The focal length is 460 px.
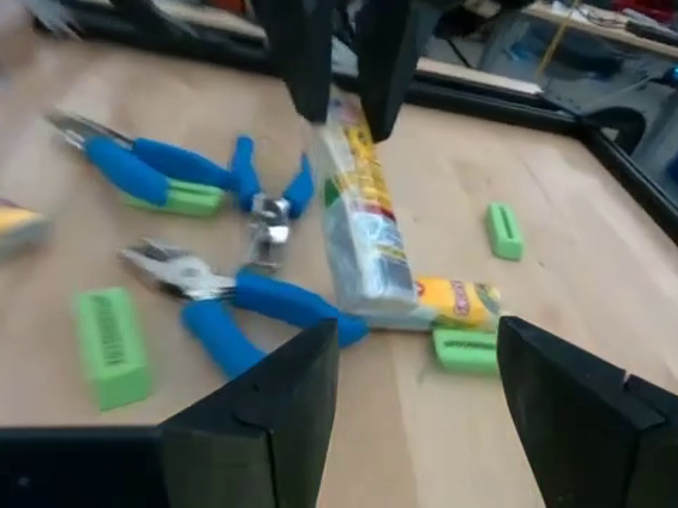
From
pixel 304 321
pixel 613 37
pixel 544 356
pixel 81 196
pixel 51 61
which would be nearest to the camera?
pixel 544 356

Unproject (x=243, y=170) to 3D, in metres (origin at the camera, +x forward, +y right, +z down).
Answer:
(0.319, -0.064, -0.057)

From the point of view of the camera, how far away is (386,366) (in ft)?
0.779

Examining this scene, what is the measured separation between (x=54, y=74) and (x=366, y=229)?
0.378 meters

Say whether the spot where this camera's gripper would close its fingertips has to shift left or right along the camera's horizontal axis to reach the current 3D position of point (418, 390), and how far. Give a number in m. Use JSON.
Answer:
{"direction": "right", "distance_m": 0.022}

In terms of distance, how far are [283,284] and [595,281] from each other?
0.788 ft

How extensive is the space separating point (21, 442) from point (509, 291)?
301 millimetres

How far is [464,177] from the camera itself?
1.359 ft

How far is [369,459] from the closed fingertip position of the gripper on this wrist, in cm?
11.5

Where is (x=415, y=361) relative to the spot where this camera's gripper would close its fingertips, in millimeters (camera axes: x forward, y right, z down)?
(136, 23, 39)

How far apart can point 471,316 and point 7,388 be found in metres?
0.217

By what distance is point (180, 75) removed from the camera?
0.448m

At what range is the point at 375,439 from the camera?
20.6 cm

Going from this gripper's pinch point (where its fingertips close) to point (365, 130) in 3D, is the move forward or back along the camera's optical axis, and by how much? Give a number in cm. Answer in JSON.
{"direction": "forward", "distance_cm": 6.8}

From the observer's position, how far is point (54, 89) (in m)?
0.381

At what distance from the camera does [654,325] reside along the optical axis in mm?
306

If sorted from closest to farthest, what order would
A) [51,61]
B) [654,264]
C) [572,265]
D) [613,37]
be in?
1. [572,265]
2. [654,264]
3. [51,61]
4. [613,37]

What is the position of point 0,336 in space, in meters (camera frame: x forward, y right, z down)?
(0.212, -0.149, 0.036)

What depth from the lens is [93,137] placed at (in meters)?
0.301

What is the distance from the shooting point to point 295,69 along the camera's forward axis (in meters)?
0.161

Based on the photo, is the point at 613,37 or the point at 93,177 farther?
the point at 613,37

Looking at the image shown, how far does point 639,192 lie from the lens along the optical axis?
45.4 centimetres

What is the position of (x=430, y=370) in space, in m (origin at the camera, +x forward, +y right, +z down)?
(0.241, 0.049, 0.062)

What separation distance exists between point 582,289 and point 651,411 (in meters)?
0.294

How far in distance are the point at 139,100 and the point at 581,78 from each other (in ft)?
10.208

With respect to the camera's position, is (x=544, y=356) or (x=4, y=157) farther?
(x=4, y=157)
